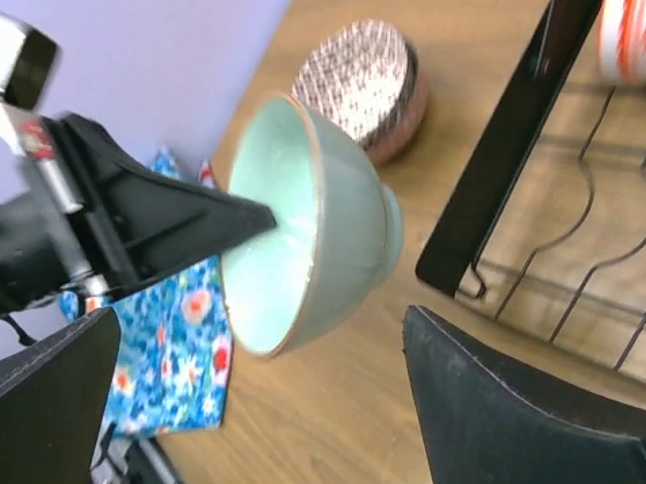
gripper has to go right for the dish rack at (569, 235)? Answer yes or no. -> Yes.
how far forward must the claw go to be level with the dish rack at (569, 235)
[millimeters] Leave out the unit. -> 140
